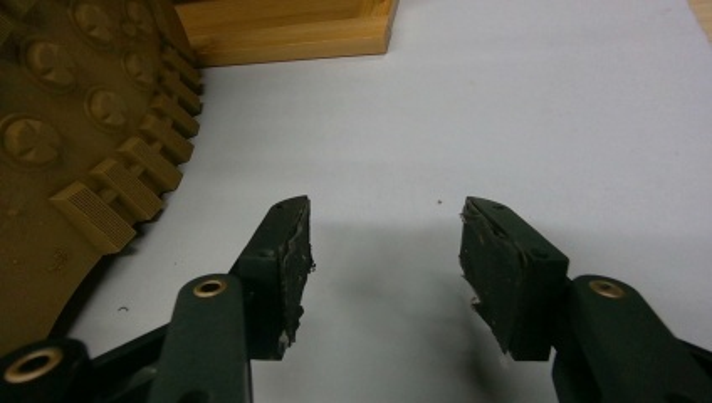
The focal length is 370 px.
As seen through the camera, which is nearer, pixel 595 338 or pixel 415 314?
pixel 595 338

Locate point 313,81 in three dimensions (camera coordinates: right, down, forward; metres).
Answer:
(-0.023, -0.064, 0.196)

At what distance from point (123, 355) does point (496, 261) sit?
72mm

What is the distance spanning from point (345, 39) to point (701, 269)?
6.83 inches

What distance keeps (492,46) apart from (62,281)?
20.7 cm

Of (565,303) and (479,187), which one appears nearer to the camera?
(565,303)

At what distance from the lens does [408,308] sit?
11.7 centimetres

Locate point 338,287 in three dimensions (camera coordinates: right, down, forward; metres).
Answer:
(-0.006, 0.030, 0.126)

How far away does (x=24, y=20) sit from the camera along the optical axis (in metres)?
0.110

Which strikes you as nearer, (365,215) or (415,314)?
(415,314)

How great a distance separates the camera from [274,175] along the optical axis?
0.163 m

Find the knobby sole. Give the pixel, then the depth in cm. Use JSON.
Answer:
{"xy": [83, 126], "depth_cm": 12.8}

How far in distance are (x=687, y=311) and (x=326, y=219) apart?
114 mm

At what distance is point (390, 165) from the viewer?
151 millimetres

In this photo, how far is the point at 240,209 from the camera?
0.156 metres

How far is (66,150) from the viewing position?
122mm

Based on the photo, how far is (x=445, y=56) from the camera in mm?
183

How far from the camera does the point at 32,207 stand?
114 mm
